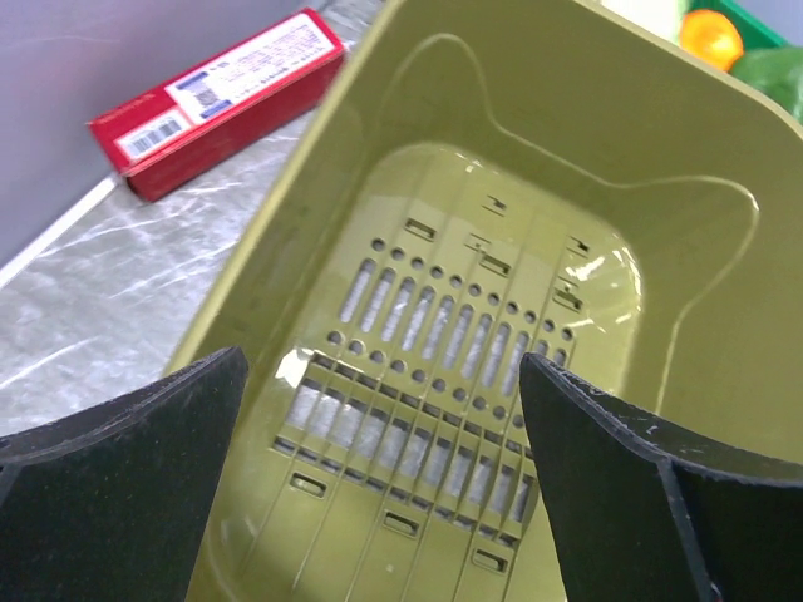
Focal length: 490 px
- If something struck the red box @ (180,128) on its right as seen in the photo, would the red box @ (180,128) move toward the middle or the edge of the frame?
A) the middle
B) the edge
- B
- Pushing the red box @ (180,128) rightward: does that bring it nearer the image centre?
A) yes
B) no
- A
